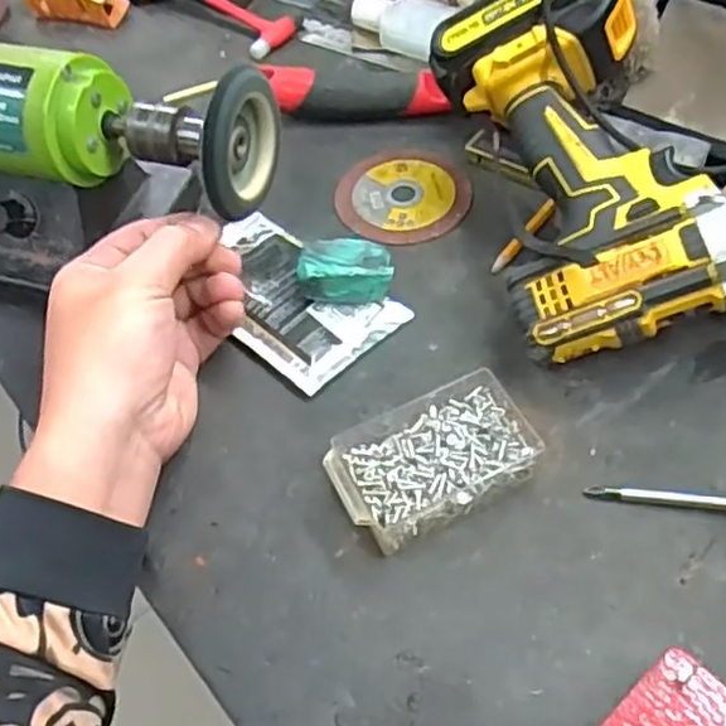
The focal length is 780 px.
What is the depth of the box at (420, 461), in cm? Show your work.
Edge pixels: (344, 508), (519, 410)
Real span ≈ 9.9 cm
Apparent span = sqrt((519 - 344)^2 + (508 - 410)^2) = 201 px
Distance = focal length * real span / apparent span = 780 * 9.9 / 201 = 38.4 cm
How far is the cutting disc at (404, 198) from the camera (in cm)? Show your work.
Edge pixels: (334, 195), (473, 195)
Real span ≈ 9.2 cm
Apparent span = 473 - 334 = 139 px
Distance = focal length * real span / apparent span = 780 * 9.2 / 139 = 51.6 cm
